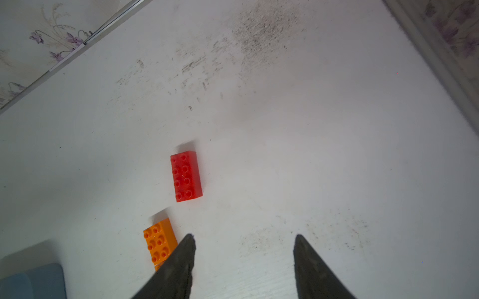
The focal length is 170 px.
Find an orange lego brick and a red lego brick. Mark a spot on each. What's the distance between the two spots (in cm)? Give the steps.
Orange lego brick: at (158, 235), depth ~ 24.0 cm
Red lego brick: at (187, 183), depth ~ 23.6 cm
Difference in the image plane ~ 8.2 cm
Depth difference = 24.0 - 23.6 = 0.4 cm
Distance = sqrt(difference in the image plane**2 + depth difference**2) = sqrt(8.2**2 + 0.4**2) = 8.2 cm
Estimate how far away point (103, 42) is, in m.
0.33
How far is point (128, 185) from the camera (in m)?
0.28
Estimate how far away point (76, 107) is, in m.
0.33
